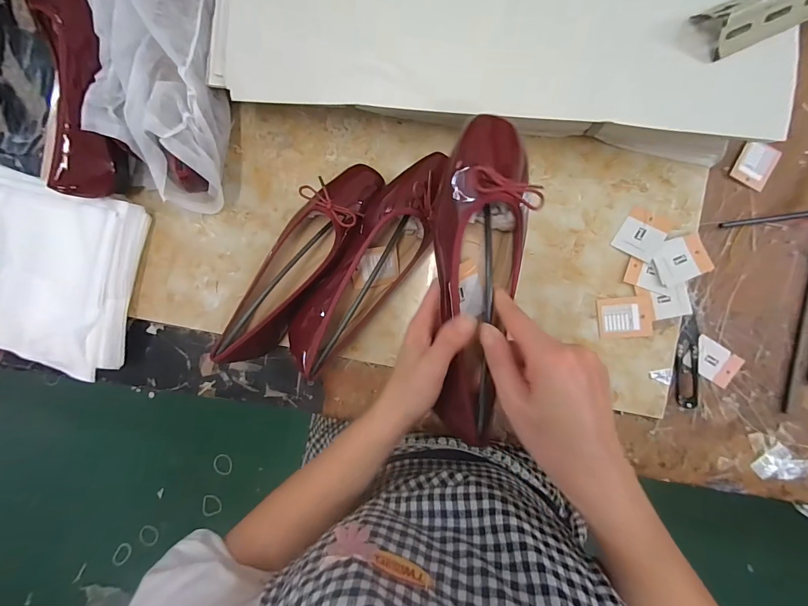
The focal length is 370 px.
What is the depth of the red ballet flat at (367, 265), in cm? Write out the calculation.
Edge pixels: (448, 158), (299, 368)
Actual size parallel to the image plane ~ 28.0 cm
Size in the image = sqrt((448 - 299)**2 + (368 - 158)**2) = 257 px
Depth = focal length * actual size / size in the image = 370 * 28.0 / 257 = 40.3 cm
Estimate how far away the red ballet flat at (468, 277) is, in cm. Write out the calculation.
Edge pixels: (507, 120), (438, 419)
Actual size parallel to the image plane ~ 24.7 cm
Size in the image = sqrt((507 - 438)**2 + (419 - 120)**2) = 307 px
Depth = focal length * actual size / size in the image = 370 * 24.7 / 307 = 29.8 cm
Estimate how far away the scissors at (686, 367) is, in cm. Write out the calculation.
Edge pixels: (687, 315), (686, 409)
Actual size parallel to the image plane ~ 10.1 cm
Size in the image = sqrt((687 - 686)**2 + (409 - 315)**2) = 94 px
Depth = focal length * actual size / size in the image = 370 * 10.1 / 94 = 39.8 cm
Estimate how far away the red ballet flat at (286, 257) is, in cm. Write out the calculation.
Edge pixels: (355, 164), (228, 363)
Actual size parallel to the image plane ~ 26.3 cm
Size in the image = sqrt((355 - 228)**2 + (363 - 164)**2) = 236 px
Depth = focal length * actual size / size in the image = 370 * 26.3 / 236 = 41.2 cm
